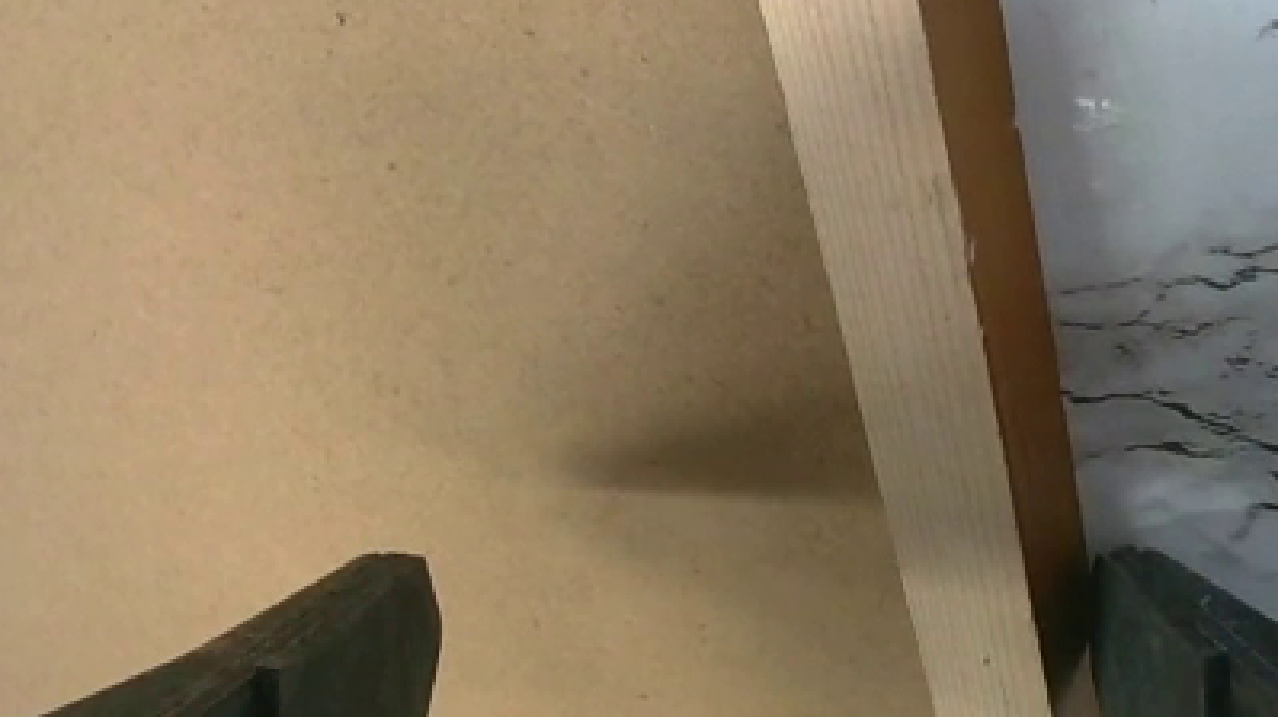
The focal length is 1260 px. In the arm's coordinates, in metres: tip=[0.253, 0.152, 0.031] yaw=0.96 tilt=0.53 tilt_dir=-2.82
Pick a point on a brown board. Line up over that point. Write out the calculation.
Brown board: at (286, 174)
Going straight down, the gripper lands at: (814, 509)
Gap right in the picture ≈ -0.077 m
Gap up in the picture ≈ 0.034 m
Picture right, in the arm's axes = (cos(yaw), sin(yaw)) = (cos(0.96), sin(0.96)) = (0.574, 0.819)
Picture up, in the arm's axes = (-sin(yaw), cos(yaw)) = (-0.819, 0.574)
Move = gap right × picture right + gap up × picture up = -0.077 × (0.574, 0.819) + 0.034 × (-0.819, 0.574) = (-0.072, -0.044) m
Goal = tip + move = (0.253, 0.152) + (-0.072, -0.044) = (0.181, 0.108) m
Length of the move = √((-0.072)² + (-0.044)²) = 0.084 m
Already lined up (within 0.02 m)? 0.084 ≥ 0.02, so no
